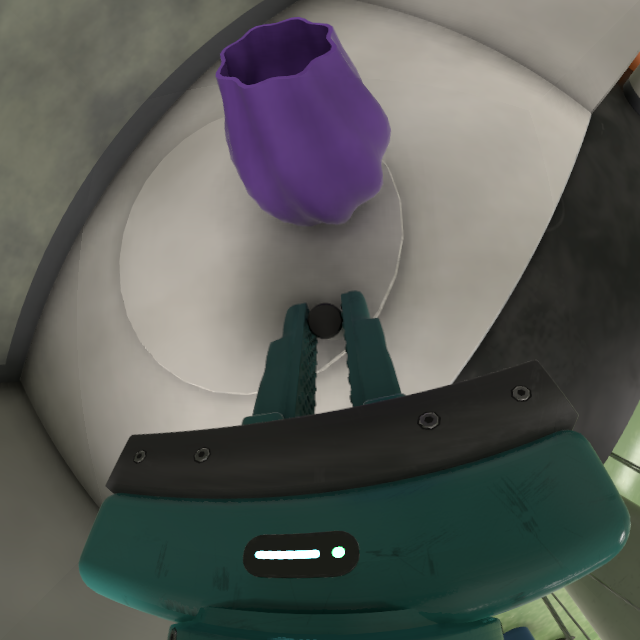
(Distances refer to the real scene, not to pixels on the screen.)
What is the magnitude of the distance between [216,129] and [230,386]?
0.18m

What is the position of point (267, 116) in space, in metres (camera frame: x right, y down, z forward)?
(-0.017, -0.065, 0.083)

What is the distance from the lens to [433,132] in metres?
0.18

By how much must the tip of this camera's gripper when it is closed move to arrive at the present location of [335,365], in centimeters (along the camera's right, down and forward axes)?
(0.5, 2.9, 2.9)

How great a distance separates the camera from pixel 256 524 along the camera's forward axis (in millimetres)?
45

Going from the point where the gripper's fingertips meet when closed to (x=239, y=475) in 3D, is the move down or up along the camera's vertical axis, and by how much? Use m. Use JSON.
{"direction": "down", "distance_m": 0.034}

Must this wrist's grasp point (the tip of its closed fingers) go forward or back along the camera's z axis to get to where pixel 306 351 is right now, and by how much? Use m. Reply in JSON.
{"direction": "back", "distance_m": 0.032}

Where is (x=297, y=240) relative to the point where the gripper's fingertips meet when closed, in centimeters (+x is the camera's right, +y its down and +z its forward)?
(-1.7, -4.2, 1.8)

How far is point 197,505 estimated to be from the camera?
2.00 inches

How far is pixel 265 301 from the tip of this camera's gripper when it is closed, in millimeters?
40

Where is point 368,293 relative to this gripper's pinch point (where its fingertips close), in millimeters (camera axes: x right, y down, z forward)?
(21, -12, 9)

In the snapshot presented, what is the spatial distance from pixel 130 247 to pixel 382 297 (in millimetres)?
179

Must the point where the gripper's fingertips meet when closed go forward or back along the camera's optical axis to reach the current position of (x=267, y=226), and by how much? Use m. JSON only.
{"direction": "forward", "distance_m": 0.022}

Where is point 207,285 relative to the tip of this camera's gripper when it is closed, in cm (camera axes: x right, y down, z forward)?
(-7.2, -1.8, 2.6)

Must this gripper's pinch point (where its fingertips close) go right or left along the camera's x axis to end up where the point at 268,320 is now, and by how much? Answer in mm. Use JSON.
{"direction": "left", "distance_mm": 33}

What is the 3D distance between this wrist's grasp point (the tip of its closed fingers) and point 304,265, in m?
0.03

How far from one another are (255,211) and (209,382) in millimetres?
106

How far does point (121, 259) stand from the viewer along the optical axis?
19.4 cm

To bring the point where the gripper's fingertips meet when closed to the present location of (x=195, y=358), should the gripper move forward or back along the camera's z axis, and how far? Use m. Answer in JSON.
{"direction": "forward", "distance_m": 0.023}

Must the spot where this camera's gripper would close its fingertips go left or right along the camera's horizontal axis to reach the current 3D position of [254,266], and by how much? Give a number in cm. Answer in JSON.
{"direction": "left", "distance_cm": 4.2}
